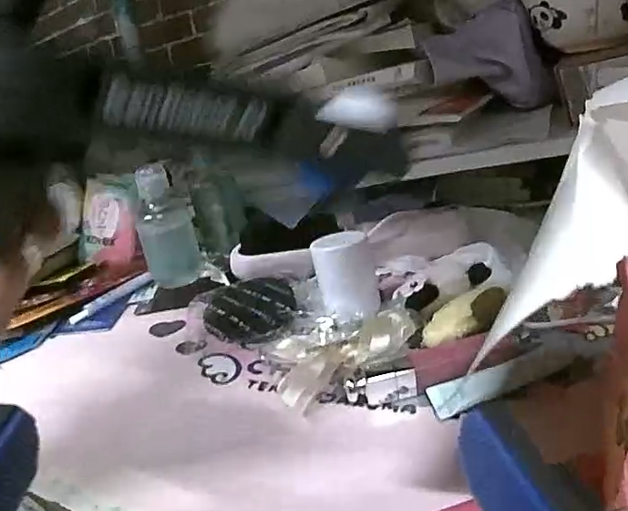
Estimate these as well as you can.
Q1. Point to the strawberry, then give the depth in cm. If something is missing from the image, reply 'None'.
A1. None

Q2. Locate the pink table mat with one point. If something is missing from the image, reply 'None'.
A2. (252, 455)

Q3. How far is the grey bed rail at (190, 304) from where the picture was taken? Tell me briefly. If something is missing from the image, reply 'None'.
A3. None

